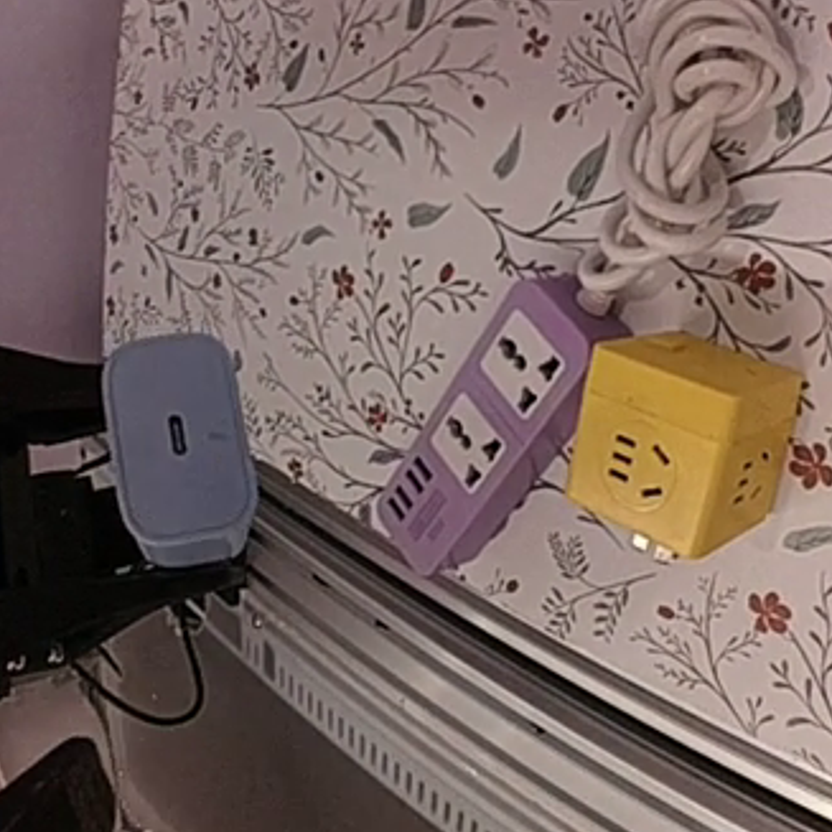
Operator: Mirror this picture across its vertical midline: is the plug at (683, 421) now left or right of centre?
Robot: Left
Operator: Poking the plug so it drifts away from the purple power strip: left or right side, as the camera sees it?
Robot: Left
